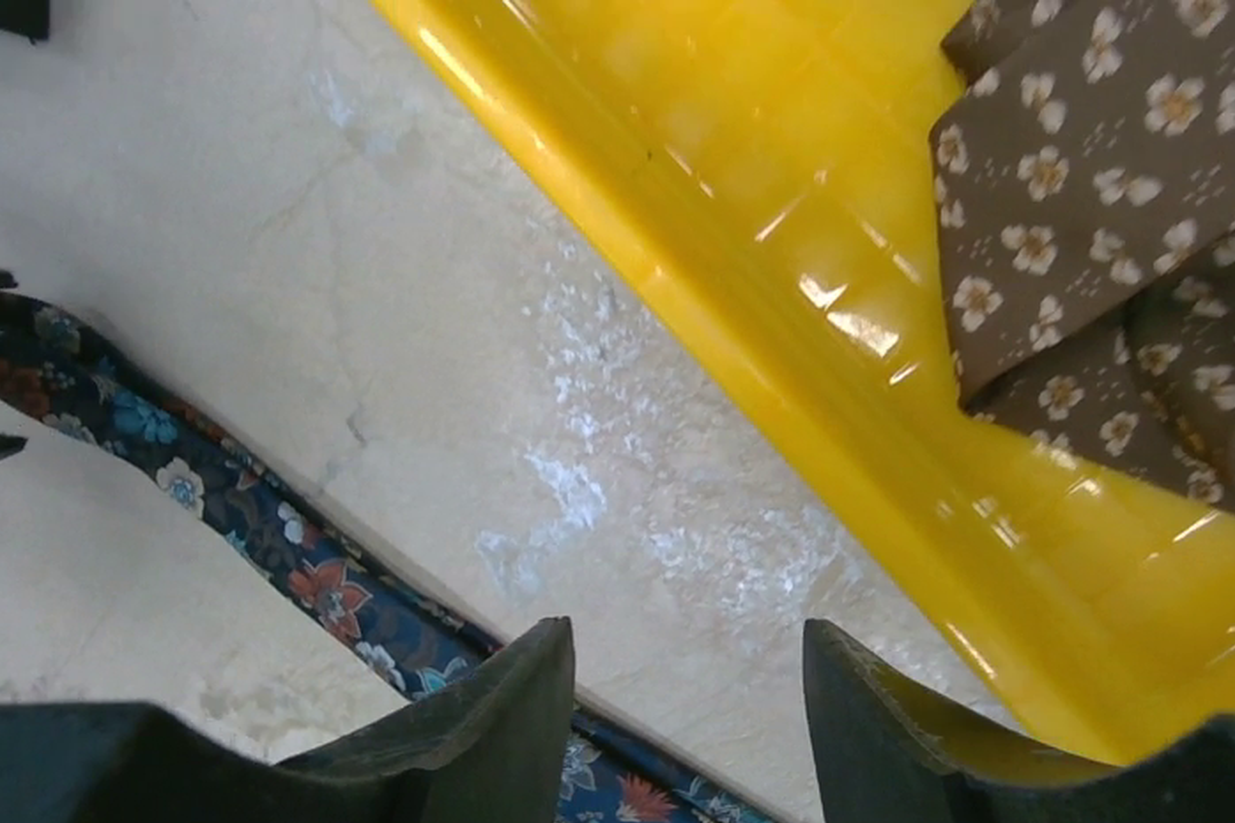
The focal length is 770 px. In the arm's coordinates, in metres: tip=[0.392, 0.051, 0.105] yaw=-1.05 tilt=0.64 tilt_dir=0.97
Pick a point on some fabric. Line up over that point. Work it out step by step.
Fabric: pixel (1168, 133)
Spot straight below the gripper: (784, 502)
Gap right in the image ≈ 0.086 m
Gap up in the image ≈ 0.094 m
Image right, in the arm's axes = (cos(yaw), sin(yaw)) = (cos(-1.05), sin(-1.05)) = (0.498, -0.867)
Image up, in the arm's axes = (-sin(yaw), cos(yaw)) = (0.867, 0.498)
Move = gap right · image right + gap up · image up = 0.086 · (0.498, -0.867) + 0.094 · (0.867, 0.498) = (0.124, -0.028) m
Goal = tip + move = (0.392, 0.051) + (0.124, -0.028) = (0.516, 0.023) m
Length of the move = √(0.124² + (-0.028)²) = 0.127 m
Lined up before the move (within 0.02 m)? 0.127 ≥ 0.02, so no
